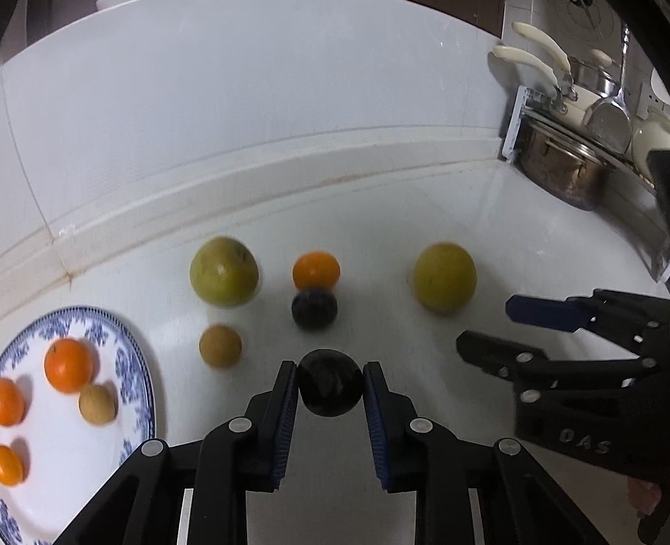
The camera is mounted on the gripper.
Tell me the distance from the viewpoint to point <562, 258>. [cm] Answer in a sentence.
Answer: It's 27.8 cm away.
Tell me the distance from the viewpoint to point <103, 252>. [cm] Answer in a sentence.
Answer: It's 23.6 cm away.
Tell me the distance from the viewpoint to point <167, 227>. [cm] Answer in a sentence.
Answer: It's 26.7 cm away.
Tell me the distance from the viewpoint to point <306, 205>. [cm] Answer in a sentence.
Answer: It's 31.2 cm away.
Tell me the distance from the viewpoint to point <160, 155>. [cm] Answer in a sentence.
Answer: It's 23.4 cm away.
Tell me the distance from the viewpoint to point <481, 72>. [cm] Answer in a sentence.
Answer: It's 36.2 cm away.
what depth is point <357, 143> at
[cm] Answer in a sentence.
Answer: Point <357, 143> sits about 34.0 cm away.
